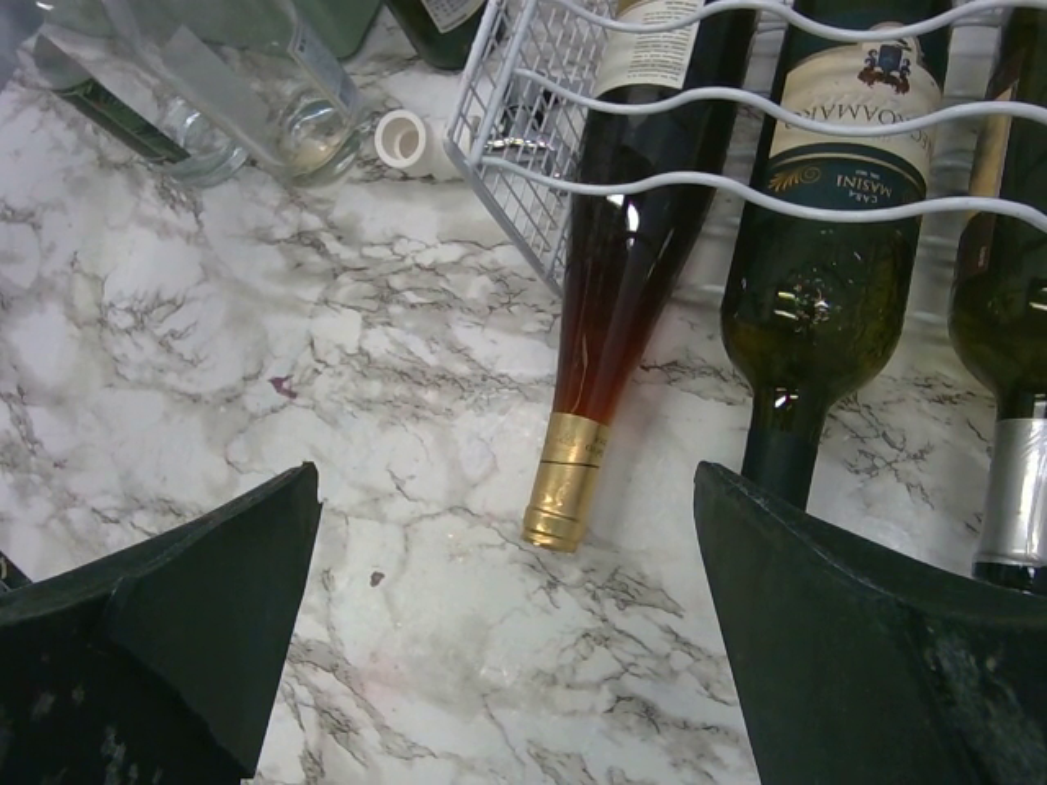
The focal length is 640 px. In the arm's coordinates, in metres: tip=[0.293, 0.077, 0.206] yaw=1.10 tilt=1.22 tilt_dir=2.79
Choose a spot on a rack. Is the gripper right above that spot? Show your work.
Rack: pixel (525, 98)
Going straight down, the gripper lands at: (639, 552)
Offset right in the picture ≈ -0.045 m
Offset up in the picture ≈ 0.271 m
Picture right, in the arm's axes = (cos(yaw), sin(yaw)) = (cos(1.10), sin(1.10)) = (0.454, 0.891)
Picture up, in the arm's axes = (-sin(yaw), cos(yaw)) = (-0.891, 0.454)
Move = offset right × picture right + offset up × picture up = -0.045 × (0.454, 0.891) + 0.271 × (-0.891, 0.454) = (-0.262, 0.083) m
New position = tip + move = (0.293, 0.077) + (-0.262, 0.083) = (0.031, 0.160) m
Distance to move = √((-0.262)² + 0.083²) = 0.275 m
Lined up (within 0.02 m)? 0.275 ≥ 0.02, so no
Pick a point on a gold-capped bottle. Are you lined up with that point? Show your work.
Gold-capped bottle: pixel (630, 246)
Going straight down, the gripper lands at: (639, 552)
Offset right in the picture ≈ 0.016 m
Offset up in the picture ≈ 0.133 m
Picture right, in the arm's axes = (cos(yaw), sin(yaw)) = (cos(1.10), sin(1.10)) = (0.454, 0.891)
Picture up, in the arm's axes = (-sin(yaw), cos(yaw)) = (-0.891, 0.454)
Move = offset right × picture right + offset up × picture up = 0.016 × (0.454, 0.891) + 0.133 × (-0.891, 0.454) = (-0.111, 0.075) m
New position = tip + move = (0.293, 0.077) + (-0.111, 0.075) = (0.182, 0.152) m
Distance to move = √((-0.111)² + 0.075²) = 0.134 m
Lined up (within 0.02 m)? 0.134 ≥ 0.02, so no
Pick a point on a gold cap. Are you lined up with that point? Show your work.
Gold cap: pixel (576, 440)
Going straight down, the gripper lands at: (639, 552)
Offset right in the picture ≈ -0.018 m
Offset up in the picture ≈ 0.048 m
Picture right, in the arm's axes = (cos(yaw), sin(yaw)) = (cos(1.10), sin(1.10)) = (0.454, 0.891)
Picture up, in the arm's axes = (-sin(yaw), cos(yaw)) = (-0.891, 0.454)
Move = offset right × picture right + offset up × picture up = -0.018 × (0.454, 0.891) + 0.048 × (-0.891, 0.454) = (-0.051, 0.006) m
New position = tip + move = (0.293, 0.077) + (-0.051, 0.006) = (0.242, 0.083) m
Distance to move = √((-0.051)² + 0.006²) = 0.051 m
Lined up (within 0.02 m)? 0.051 ≥ 0.02, so no
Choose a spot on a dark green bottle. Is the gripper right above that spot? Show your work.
Dark green bottle: pixel (812, 311)
Going straight down, the gripper lands at: (639, 552)
Offset right in the picture ≈ 0.088 m
Offset up in the picture ≈ 0.085 m
Picture right, in the arm's axes = (cos(yaw), sin(yaw)) = (cos(1.10), sin(1.10)) = (0.454, 0.891)
Picture up, in the arm's axes = (-sin(yaw), cos(yaw)) = (-0.891, 0.454)
Move = offset right × picture right + offset up × picture up = 0.088 × (0.454, 0.891) + 0.085 × (-0.891, 0.454) = (-0.036, 0.117) m
New position = tip + move = (0.293, 0.077) + (-0.036, 0.117) = (0.257, 0.194) m
Distance to move = √((-0.036)² + 0.117²) = 0.122 m
Lined up (within 0.02 m)? 0.122 ≥ 0.02, so no
